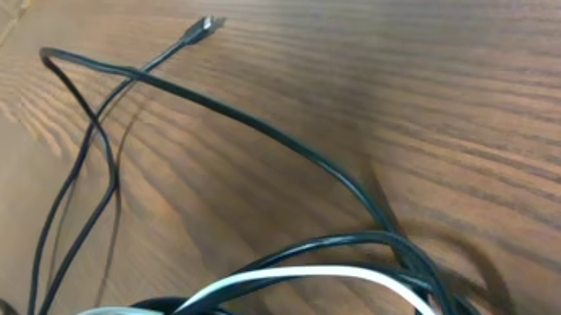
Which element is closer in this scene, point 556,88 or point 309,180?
point 556,88

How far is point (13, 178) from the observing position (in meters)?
0.45

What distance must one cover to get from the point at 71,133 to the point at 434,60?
1.000 feet

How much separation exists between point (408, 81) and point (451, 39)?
0.92 inches

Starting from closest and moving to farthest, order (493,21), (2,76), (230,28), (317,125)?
(493,21) < (317,125) < (230,28) < (2,76)

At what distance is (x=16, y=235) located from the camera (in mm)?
392

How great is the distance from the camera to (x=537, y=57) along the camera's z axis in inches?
8.04

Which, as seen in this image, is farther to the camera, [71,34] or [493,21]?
[71,34]

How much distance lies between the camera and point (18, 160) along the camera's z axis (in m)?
0.47

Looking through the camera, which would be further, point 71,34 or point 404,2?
point 71,34

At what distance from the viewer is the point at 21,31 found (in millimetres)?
715

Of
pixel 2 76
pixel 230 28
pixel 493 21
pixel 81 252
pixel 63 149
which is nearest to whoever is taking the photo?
pixel 493 21

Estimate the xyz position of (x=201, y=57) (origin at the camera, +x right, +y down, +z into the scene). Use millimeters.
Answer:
(-54, -67, 354)

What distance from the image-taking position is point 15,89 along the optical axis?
59.7 centimetres

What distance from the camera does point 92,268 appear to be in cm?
30.2

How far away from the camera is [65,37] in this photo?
22.41 inches

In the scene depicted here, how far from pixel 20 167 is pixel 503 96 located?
1.349 ft

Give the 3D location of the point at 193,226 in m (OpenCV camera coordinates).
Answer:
(-0.046, 0.036, 0.267)

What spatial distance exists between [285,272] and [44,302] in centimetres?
20.0

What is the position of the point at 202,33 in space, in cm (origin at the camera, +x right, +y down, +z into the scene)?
(-5.5, -8.5, 36.7)

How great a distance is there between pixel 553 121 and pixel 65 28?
21.23 inches

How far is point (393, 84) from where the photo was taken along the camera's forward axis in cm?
23.8

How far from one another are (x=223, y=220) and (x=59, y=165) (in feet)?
0.71
